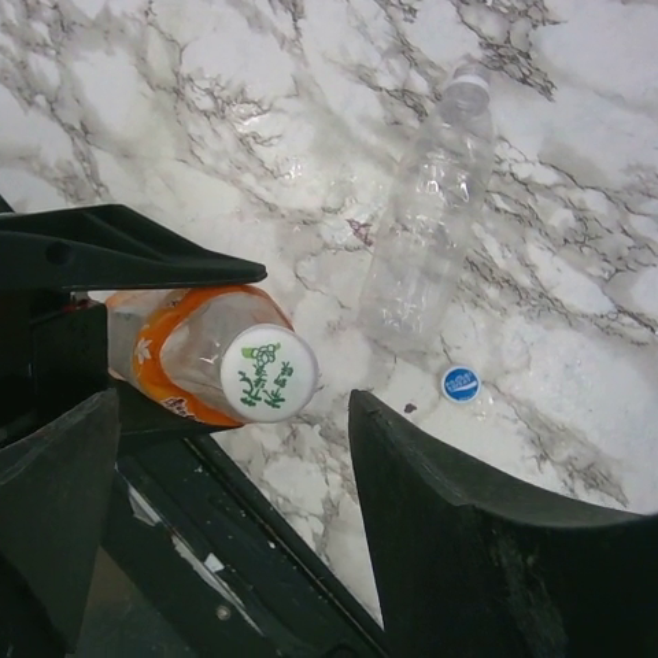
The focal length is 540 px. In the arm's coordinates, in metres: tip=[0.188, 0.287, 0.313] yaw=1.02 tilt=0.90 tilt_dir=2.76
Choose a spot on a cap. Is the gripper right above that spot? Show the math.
Cap: at (267, 363)
Spot straight below the gripper: (243, 397)
Offset right in the image ≈ 0.007 m
Offset up in the image ≈ 0.010 m
Image right, in the arm's axes = (cos(yaw), sin(yaw)) = (cos(1.02), sin(1.02)) = (0.523, 0.852)
Image up, in the arm's axes = (-sin(yaw), cos(yaw)) = (-0.852, 0.523)
Move = offset right × image right + offset up × image up = 0.007 × (0.523, 0.852) + 0.010 × (-0.852, 0.523) = (-0.005, 0.011) m
Target = tip + move = (0.188, 0.287) + (-0.005, 0.011) = (0.183, 0.298) m
Distance to move = √((-0.005)² + 0.011²) = 0.012 m
Lined up (within 0.02 m)? 0.012 < 0.02, so yes
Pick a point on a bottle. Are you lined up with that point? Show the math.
Bottle: at (180, 348)
Spot straight below the gripper: (243, 397)
Offset right in the image ≈ -0.031 m
Offset up in the image ≈ 0.015 m
Image right, in the arm's axes = (cos(yaw), sin(yaw)) = (cos(1.02), sin(1.02)) = (0.523, 0.852)
Image up, in the arm's axes = (-sin(yaw), cos(yaw)) = (-0.852, 0.523)
Move = offset right × image right + offset up × image up = -0.031 × (0.523, 0.852) + 0.015 × (-0.852, 0.523) = (-0.029, -0.019) m
Target = tip + move = (0.188, 0.287) + (-0.029, -0.019) = (0.159, 0.268) m
Distance to move = √((-0.029)² + (-0.019)²) = 0.035 m
Lined up (within 0.02 m)? 0.035 ≥ 0.02, so no
